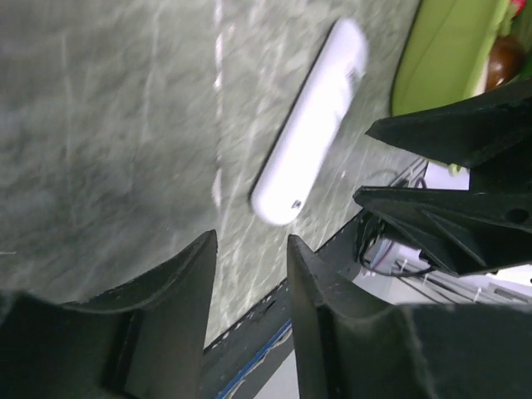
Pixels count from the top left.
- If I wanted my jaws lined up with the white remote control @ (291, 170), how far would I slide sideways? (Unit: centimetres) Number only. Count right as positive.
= 2.1
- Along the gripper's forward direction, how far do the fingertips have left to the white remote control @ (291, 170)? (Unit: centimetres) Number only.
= 6.0
